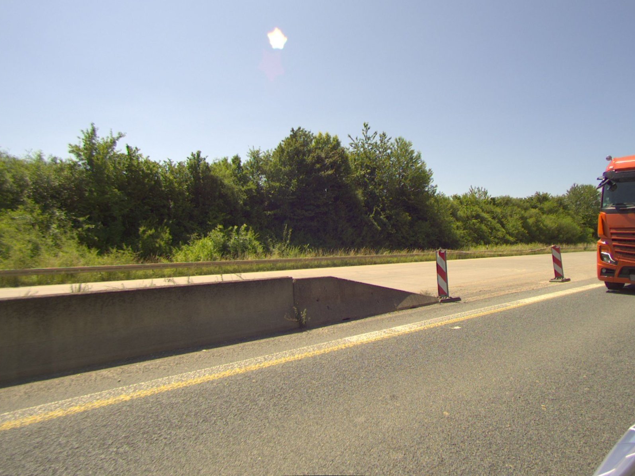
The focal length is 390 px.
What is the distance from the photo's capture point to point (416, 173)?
45.1m

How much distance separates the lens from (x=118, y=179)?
27197 mm

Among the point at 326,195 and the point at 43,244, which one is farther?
the point at 326,195

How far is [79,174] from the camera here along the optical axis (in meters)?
27.0

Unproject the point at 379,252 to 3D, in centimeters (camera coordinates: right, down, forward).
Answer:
(534, 124, 3386)

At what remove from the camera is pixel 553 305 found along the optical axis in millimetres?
8445

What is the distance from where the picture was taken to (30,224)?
80.2 feet

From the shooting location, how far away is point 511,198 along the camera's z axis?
211 feet

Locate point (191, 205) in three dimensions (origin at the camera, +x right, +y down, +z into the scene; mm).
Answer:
(-9881, -2468, 31196)

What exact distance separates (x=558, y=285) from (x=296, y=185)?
26.2 m

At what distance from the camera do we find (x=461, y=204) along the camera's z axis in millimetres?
57240

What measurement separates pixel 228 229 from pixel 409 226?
22284mm

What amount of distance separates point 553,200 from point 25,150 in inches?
3054

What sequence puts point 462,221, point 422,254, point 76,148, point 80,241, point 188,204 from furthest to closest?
1. point 462,221
2. point 422,254
3. point 188,204
4. point 76,148
5. point 80,241

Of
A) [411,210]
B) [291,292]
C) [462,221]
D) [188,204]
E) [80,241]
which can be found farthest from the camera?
[462,221]

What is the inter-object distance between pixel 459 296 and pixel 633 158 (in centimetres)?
629

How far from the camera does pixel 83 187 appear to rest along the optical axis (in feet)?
86.2

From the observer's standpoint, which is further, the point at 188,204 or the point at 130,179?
the point at 188,204

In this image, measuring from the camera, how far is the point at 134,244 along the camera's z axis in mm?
26080

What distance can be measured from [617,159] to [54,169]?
31.5 meters

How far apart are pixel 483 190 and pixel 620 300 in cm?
6977

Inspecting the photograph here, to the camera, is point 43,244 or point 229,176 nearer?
point 43,244

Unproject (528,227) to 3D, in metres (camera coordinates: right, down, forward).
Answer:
(32.70, -1.64, 60.21)
